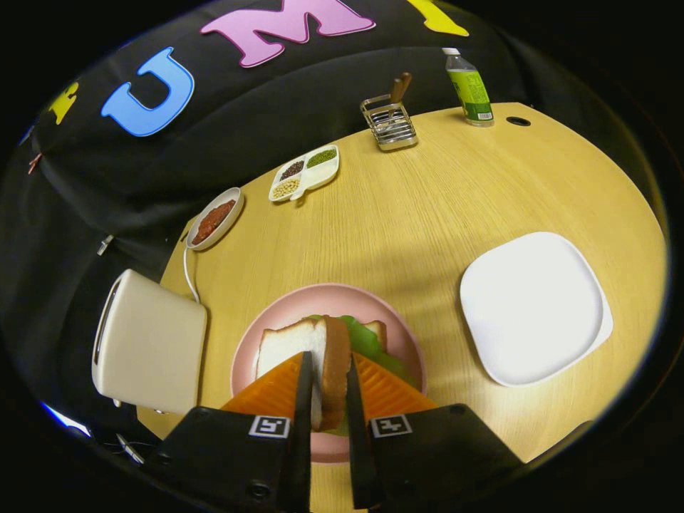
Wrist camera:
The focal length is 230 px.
Q1. Camera-to-bottom bread seen at (377, 330) range?
[A] 0.093 metres
[B] 0.190 metres
A1. B

Q2. Taking the pink plate seen at (296, 308) as the closer one, how much farther is the spot at (190, 238)?
[A] 0.138 metres
[B] 0.288 metres
A2. B

Q3. How far are the toaster seen at (150, 343) and the bottom bread seen at (377, 330) from each other?
[A] 0.282 metres
[B] 0.182 metres
A3. A

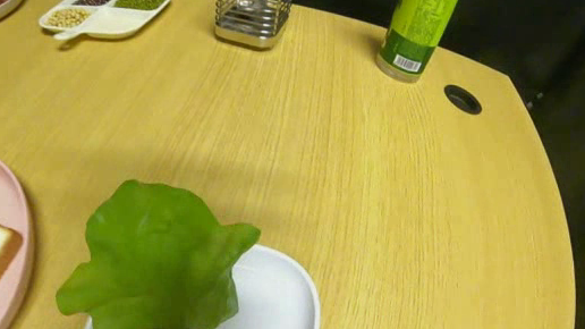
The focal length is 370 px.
Q4. Camera-to-table seen at (409, 225) range?
[A] 0.295 metres
[B] 0.210 metres
A4. A

Q5. Taking the spot at (60, 242) as the closer one, how much farther is the spot at (48, 102)?
[A] 0.089 metres
[B] 0.144 metres
A5. A

Q6. How far are the table seen at (409, 225) and the spot at (320, 45) from each other?
[A] 0.417 metres
[B] 0.278 metres
A6. B

